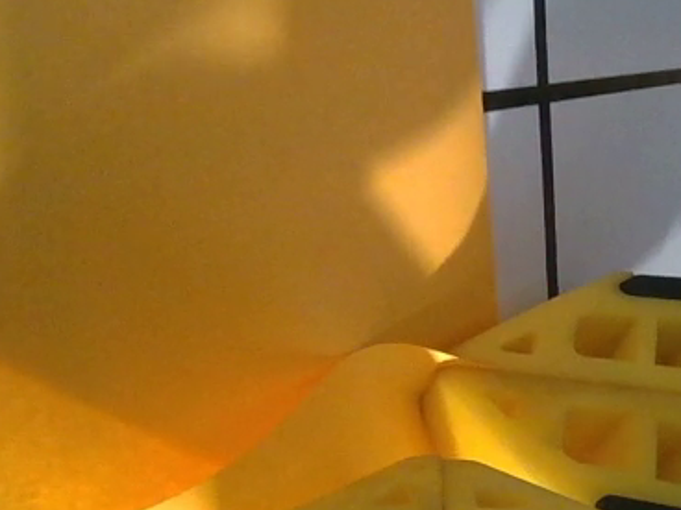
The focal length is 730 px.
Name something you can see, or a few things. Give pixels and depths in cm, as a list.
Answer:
- paper [169,135]: 9.7 cm

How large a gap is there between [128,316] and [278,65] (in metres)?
0.040

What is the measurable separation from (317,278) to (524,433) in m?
0.040

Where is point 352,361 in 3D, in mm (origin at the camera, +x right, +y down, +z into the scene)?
(2, 17, 120)

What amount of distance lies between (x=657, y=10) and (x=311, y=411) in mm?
131

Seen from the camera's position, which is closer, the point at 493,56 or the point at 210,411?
the point at 210,411

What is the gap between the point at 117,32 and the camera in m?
0.091

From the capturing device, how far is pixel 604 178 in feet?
0.537

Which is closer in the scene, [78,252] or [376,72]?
[78,252]

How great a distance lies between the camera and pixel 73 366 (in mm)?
93

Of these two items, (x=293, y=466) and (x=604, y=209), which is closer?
(x=293, y=466)

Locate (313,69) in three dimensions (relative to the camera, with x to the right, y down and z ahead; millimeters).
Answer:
(-4, -28, 109)

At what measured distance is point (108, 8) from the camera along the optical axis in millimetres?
90

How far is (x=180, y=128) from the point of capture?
0.320 ft

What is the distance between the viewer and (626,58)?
16.4cm

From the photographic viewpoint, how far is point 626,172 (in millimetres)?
170

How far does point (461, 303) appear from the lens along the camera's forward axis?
134 millimetres

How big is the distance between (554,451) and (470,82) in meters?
0.066
